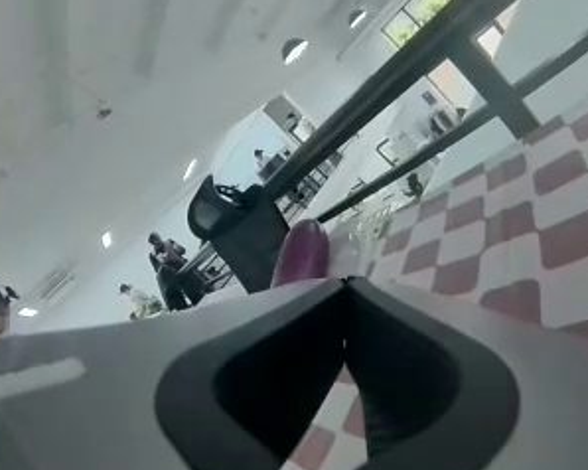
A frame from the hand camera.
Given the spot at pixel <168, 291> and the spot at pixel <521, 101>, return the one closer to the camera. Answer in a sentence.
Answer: Between the spot at pixel <168, 291> and the spot at pixel <521, 101>, the one more in the foreground is the spot at pixel <521, 101>.
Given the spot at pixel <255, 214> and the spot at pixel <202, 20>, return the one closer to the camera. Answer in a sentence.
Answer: Between the spot at pixel <255, 214> and the spot at pixel <202, 20>, the one more in the foreground is the spot at pixel <255, 214>.
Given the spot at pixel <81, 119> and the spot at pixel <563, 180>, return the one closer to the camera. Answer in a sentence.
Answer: Between the spot at pixel <81, 119> and the spot at pixel <563, 180>, the one more in the foreground is the spot at pixel <563, 180>.
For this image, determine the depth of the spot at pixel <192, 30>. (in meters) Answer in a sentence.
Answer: The estimated depth of the spot at pixel <192, 30> from the camera is 3.85 m.
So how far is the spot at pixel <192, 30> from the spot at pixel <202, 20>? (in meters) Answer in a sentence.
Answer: The actual distance between the spot at pixel <192, 30> and the spot at pixel <202, 20> is close to 0.22 m.
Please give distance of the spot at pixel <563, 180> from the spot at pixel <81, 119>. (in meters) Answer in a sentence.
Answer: The Euclidean distance from the spot at pixel <563, 180> to the spot at pixel <81, 119> measures 5.16 m.
